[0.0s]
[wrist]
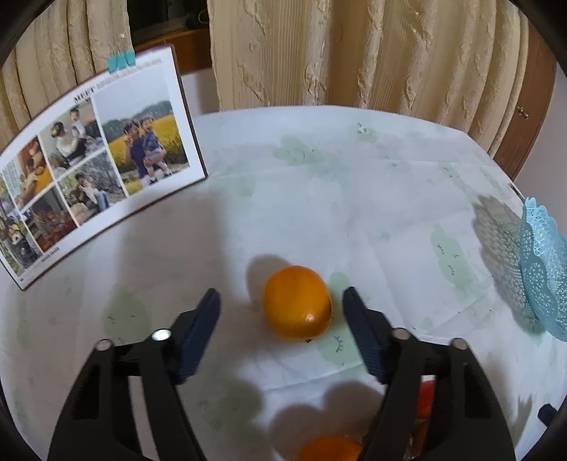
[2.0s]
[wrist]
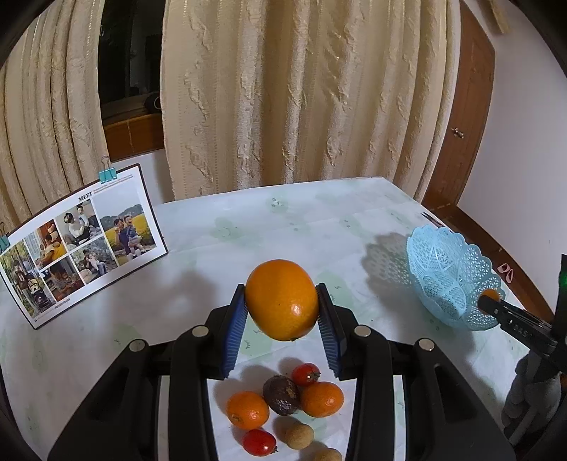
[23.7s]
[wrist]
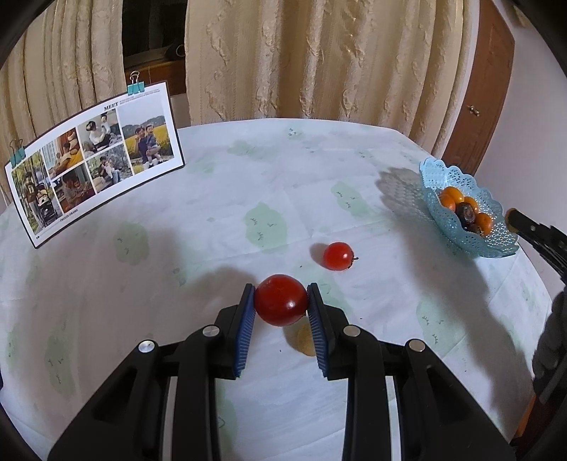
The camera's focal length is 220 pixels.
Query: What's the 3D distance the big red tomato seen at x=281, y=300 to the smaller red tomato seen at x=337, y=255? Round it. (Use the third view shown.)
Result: ~0.10 m.
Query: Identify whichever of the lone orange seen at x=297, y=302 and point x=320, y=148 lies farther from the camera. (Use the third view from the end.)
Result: Point x=320, y=148.
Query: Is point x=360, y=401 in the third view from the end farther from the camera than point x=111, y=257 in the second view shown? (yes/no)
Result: No.
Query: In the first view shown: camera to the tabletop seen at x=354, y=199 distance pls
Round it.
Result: ~0.19 m.
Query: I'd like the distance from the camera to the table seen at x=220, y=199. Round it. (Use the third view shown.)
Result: ~0.26 m.
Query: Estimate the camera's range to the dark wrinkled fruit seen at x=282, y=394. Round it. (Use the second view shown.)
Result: ~0.15 m.
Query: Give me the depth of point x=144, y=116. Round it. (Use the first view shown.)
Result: ~0.14 m.
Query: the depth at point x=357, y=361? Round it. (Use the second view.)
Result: ~0.06 m.
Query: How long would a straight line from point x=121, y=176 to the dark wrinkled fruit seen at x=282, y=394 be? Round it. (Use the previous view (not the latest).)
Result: ~0.31 m.
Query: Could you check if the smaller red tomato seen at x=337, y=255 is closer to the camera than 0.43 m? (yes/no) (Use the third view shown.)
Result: Yes.
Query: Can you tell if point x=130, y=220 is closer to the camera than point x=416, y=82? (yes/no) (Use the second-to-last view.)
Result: Yes.
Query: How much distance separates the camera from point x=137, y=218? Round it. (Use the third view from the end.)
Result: ~0.18 m.
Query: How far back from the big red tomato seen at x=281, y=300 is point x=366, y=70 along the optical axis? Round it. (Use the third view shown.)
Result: ~0.50 m.
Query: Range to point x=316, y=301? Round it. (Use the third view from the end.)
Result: ~0.11 m.
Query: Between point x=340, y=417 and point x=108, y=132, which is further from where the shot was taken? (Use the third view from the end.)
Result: Point x=108, y=132.
